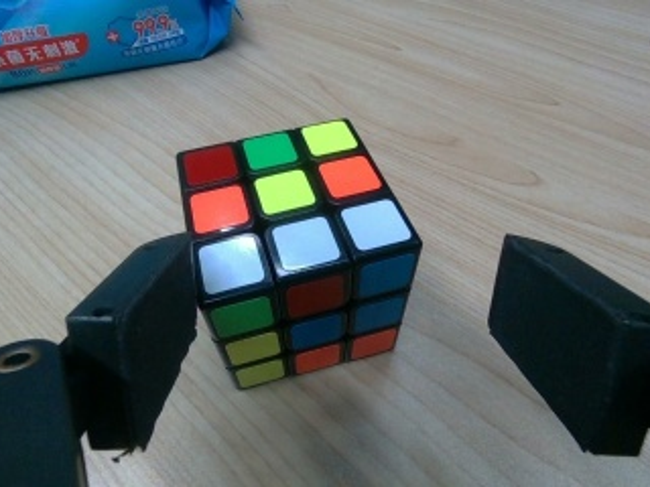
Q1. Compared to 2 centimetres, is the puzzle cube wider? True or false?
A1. True.

